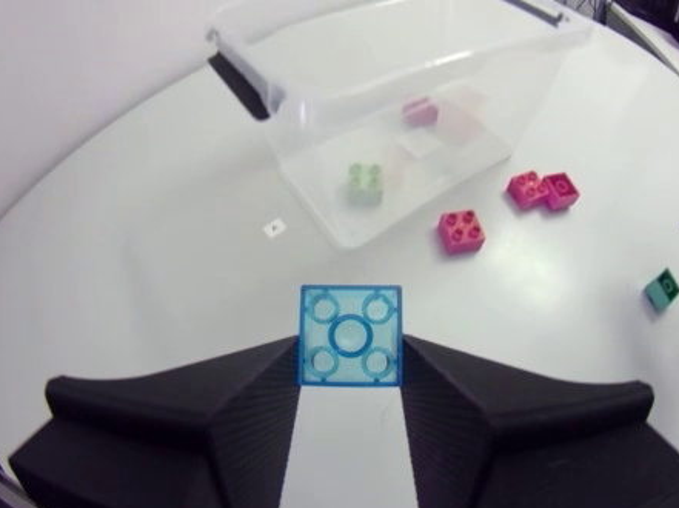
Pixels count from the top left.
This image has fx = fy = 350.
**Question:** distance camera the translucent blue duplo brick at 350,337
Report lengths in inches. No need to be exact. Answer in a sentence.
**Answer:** Seen from the camera, the translucent blue duplo brick at 350,337 lies at a depth of 4 in.

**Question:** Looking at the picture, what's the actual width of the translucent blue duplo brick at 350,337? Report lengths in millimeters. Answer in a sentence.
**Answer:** The translucent blue duplo brick at 350,337 is roughly 31 mm across.

